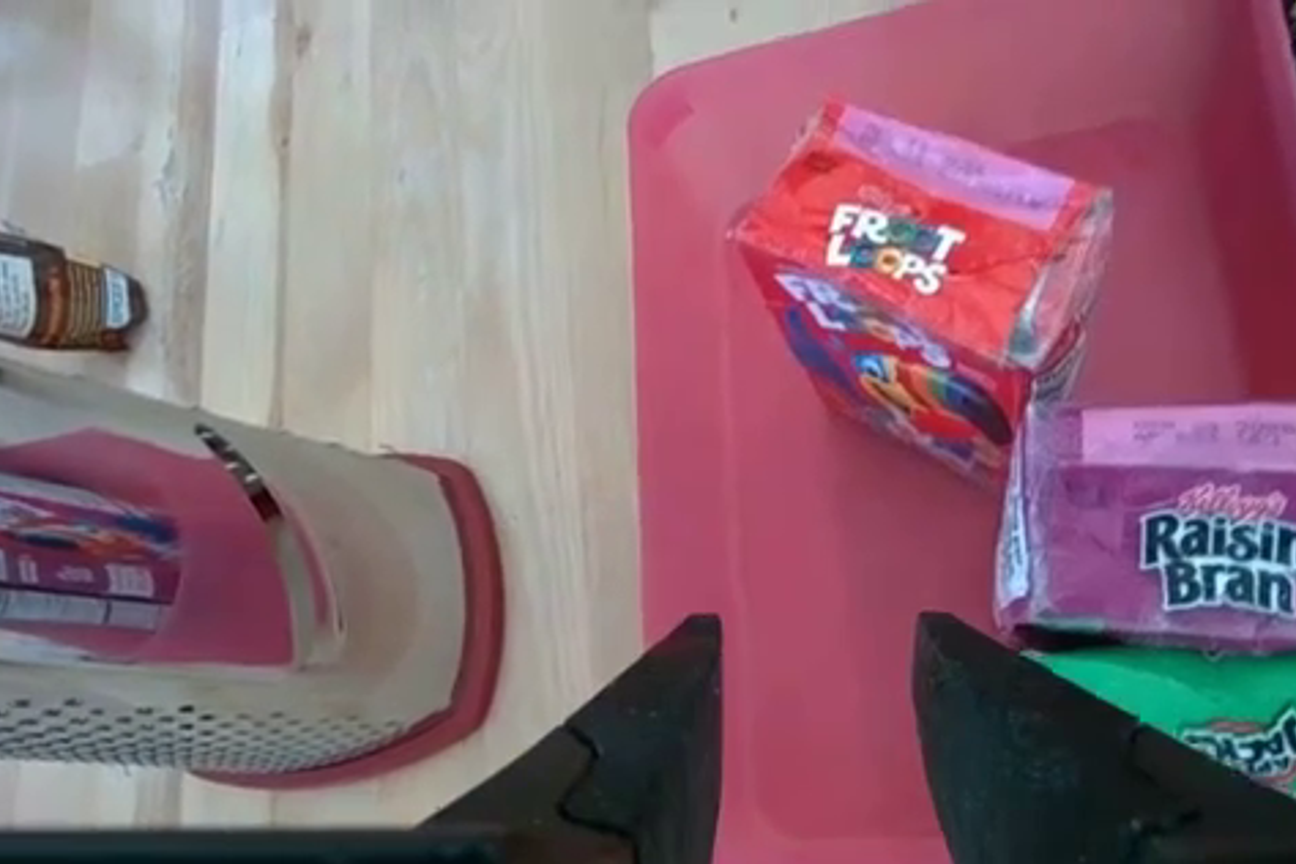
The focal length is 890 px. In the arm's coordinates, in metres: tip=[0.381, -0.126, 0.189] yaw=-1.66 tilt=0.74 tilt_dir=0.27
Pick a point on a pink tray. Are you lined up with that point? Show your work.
Pink tray: at (753, 739)
Where the gripper would land if it went straight down: (941, 738)
Error right in the image ≈ -0.061 m
Error up in the image ≈ 0.000 m
Image right, in the arm's axes = (cos(yaw), sin(yaw)) = (cos(-1.66), sin(-1.66)) = (-0.089, -0.996)
Image up, in the arm's axes = (-sin(yaw), cos(yaw)) = (0.996, -0.089)
Move = error right * image right + error up * image up = -0.061 * (-0.089, -0.996) + 0.000 * (0.996, -0.089) = (0.005, 0.061) m
New position = tip + move = (0.381, -0.126) + (0.005, 0.061) = (0.386, -0.065) m
Distance to move = sqrt(0.005^2 + 0.061^2) = 0.061 m
Lined up (within 0.02 m)? 0.061 >= 0.02, so no
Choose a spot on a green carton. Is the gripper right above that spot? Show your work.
Green carton: at (1272, 736)
Where the gripper would land if it went straight down: (941, 738)
Error right in the image ≈ 0.064 m
Error up in the image ≈ -0.008 m
Image right, in the arm's axes = (cos(yaw), sin(yaw)) = (cos(-1.66), sin(-1.66)) = (-0.089, -0.996)
Image up, in the arm's axes = (-sin(yaw), cos(yaw)) = (0.996, -0.089)
Move = error right * image right + error up * image up = 0.064 * (-0.089, -0.996) + (-0.008) * (0.996, -0.089) = (-0.014, -0.063) m
New position = tip + move = (0.381, -0.126) + (-0.014, -0.063) = (0.367, -0.189) m
Distance to move = sqrt((-0.014)^2 + (-0.063)^2) = 0.065 m
Lined up (within 0.02 m)? 0.065 >= 0.02, so no
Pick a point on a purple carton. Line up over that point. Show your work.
Purple carton: at (1231, 520)
Where the gripper would land if it went straight down: (941, 738)
Error right in the image ≈ 0.063 m
Error up in the image ≈ 0.029 m
Image right, in the arm's axes = (cos(yaw), sin(yaw)) = (cos(-1.66), sin(-1.66)) = (-0.089, -0.996)
Image up, in the arm's axes = (-sin(yaw), cos(yaw)) = (0.996, -0.089)
Move = error right * image right + error up * image up = 0.063 * (-0.089, -0.996) + 0.029 * (0.996, -0.089) = (0.023, -0.065) m
New position = tip + move = (0.381, -0.126) + (0.023, -0.065) = (0.404, -0.191) m
Distance to move = sqrt(0.023^2 + (-0.065)^2) = 0.069 m
Lined up before moving (within 0.02 m)? 0.069 >= 0.02, so no
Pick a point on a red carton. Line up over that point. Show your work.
Red carton: at (925, 274)
Where the gripper would land if it went straight down: (941, 738)
Error right in the image ≈ 0.013 m
Error up in the image ≈ 0.090 m
Image right, in the arm's axes = (cos(yaw), sin(yaw)) = (cos(-1.66), sin(-1.66)) = (-0.089, -0.996)
Image up, in the arm's axes = (-sin(yaw), cos(yaw)) = (0.996, -0.089)
Move = error right * image right + error up * image up = 0.013 * (-0.089, -0.996) + 0.090 * (0.996, -0.089) = (0.088, -0.021) m
New position = tip + move = (0.381, -0.126) + (0.088, -0.021) = (0.469, -0.147) m
Distance to move = sqrt(0.088^2 + (-0.021)^2) = 0.090 m
Lined up before moving (within 0.02 m)? 0.090 >= 0.02, so no
